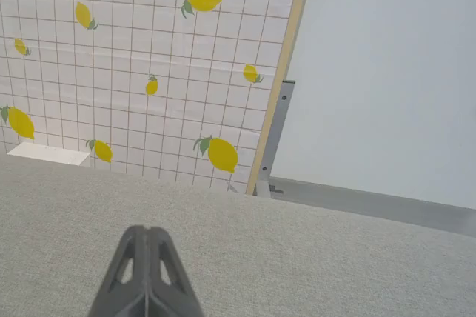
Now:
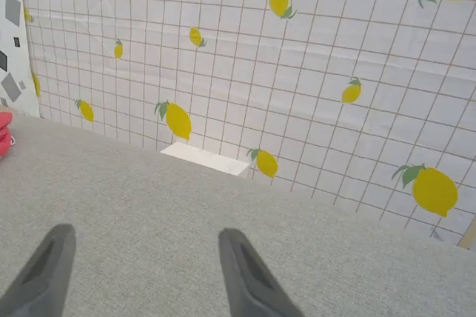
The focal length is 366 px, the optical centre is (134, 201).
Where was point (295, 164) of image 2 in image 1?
[124, 148]
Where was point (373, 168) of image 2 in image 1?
[179, 143]
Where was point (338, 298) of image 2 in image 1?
[105, 223]
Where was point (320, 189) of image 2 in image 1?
[146, 165]
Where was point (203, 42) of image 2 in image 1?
[28, 51]
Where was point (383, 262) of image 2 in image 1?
[140, 199]
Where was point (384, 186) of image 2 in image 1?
[189, 156]
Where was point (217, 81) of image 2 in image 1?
[47, 84]
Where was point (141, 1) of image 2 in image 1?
out of view
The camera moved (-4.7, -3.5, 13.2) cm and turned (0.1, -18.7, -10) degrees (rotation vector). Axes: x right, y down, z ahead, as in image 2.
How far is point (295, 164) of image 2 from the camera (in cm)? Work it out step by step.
Match in image 1: (124, 148)
Lens distortion: small
Without the rotation = (124, 148) rotated by (-0.1, 18.7, 10) degrees = (256, 156)
Shift in x = 256 − 295 = -39 px
Pixels from centre = 256 − 134 = 122 px
Depth = (focal length × move right − pixels from centre × move ahead) / shift = (366 × (-4.7) − 122 × 13.2) / (-39) = (-1720.2 − 1610.4) / (-39) = -3330.6 / (-39) = 85.4 cm
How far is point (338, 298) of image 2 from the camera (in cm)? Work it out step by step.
Match in image 1: (105, 223)
Lens distortion: small
Without the rotation = (105, 223) rotated by (-0.1, 18.7, 10) degrees = (222, 229)
Shift in x = 222 − 338 = -116 px
Pixels from centre = 222 − 134 = 88 px
Depth = (focal length × move right − pixels from centre × move ahead) / shift = (366 × (-4.7) − 88 × 13.2) / (-116) = (-1720.2 − 1161.6) / (-116) = -2881.8 / (-116) = 24.8 cm
